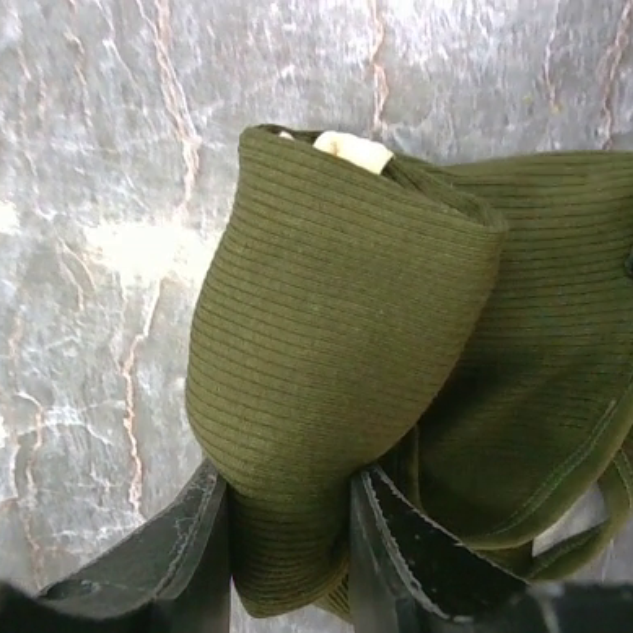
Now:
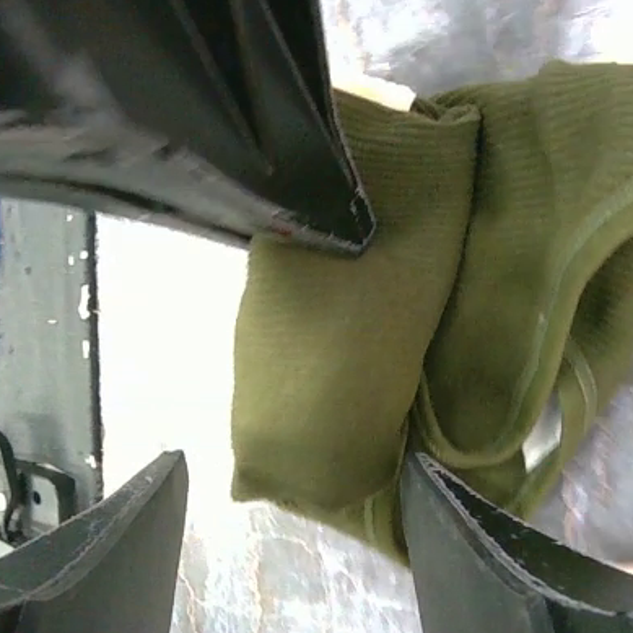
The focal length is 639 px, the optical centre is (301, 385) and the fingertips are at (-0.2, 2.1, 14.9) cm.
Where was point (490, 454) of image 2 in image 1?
[487, 543]
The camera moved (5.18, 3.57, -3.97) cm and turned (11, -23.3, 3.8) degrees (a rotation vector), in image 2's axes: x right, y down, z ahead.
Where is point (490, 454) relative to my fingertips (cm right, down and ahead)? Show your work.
Same point in image 1: (487, 543)
Lens distortion: small
Corrected for the turn = (487, 543) rotated by (-11, 23.3, -3.8) degrees = (882, 718)
Shift in x = 882 − 490 = 392 px
Pixels from centre = 882 − 301 = 581 px
Depth = (focal length × move right − pixels from centre × move ahead) ÷ shift = (639 × 5.18 − 581 × (-3.97)) ÷ 392 = (3310.02 − (-2306.57)) ÷ 392 = 5616.59 ÷ 392 = 14.3 cm
Right of the camera = (x − centre x) × depth ÷ focal length = (490 − 301) × 14.3 ÷ 639 = 4.2 cm
Down from the camera = (y − centre y) × depth ÷ focal length = (454 − 385) × 14.3 ÷ 639 = 1.5 cm
Offset = (right, down, depth) − fingertips = (4.2, 1.5, 14.3) − (-0.2, 2.1, 14.9) = (4.4, -0.6, -0.6) cm
Between the fingers? maybe
